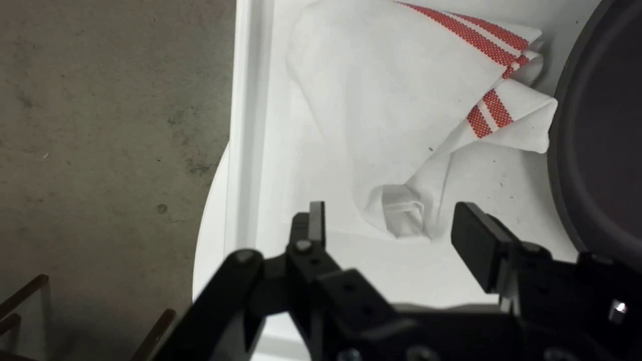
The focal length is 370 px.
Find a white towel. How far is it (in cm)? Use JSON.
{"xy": [384, 89], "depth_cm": 31.2}
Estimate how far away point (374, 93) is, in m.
0.315
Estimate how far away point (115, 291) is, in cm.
127.0
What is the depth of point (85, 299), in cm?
129.1
